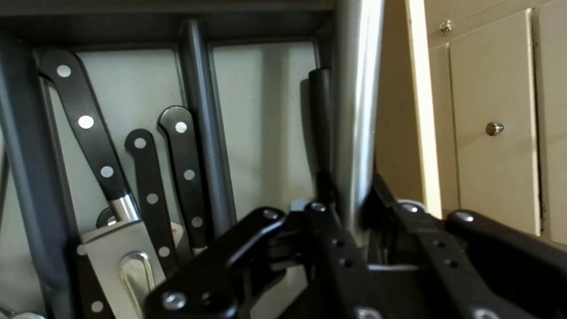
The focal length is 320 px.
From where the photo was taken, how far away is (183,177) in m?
0.229

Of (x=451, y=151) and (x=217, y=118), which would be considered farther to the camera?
(x=451, y=151)

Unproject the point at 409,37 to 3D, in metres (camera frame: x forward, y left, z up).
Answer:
(0.191, -0.072, 0.072)

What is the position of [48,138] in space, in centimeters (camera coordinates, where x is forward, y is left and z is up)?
(21.1, 15.4, 1.4)

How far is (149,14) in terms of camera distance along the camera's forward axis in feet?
0.632

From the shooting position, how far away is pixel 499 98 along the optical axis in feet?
2.184

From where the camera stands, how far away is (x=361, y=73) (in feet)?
0.464

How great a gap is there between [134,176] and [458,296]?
211 mm

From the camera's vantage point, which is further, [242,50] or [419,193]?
[242,50]

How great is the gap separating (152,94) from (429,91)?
186 millimetres

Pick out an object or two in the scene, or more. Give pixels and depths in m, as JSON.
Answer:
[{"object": "silver handle", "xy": [358, 101], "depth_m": 0.144}]

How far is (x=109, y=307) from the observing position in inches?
8.68

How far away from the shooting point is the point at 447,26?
0.782 metres

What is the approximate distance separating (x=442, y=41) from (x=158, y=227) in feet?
2.673

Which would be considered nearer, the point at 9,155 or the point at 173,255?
the point at 9,155

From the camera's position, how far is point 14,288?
215 mm

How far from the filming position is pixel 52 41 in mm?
204

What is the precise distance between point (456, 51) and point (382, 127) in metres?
0.661
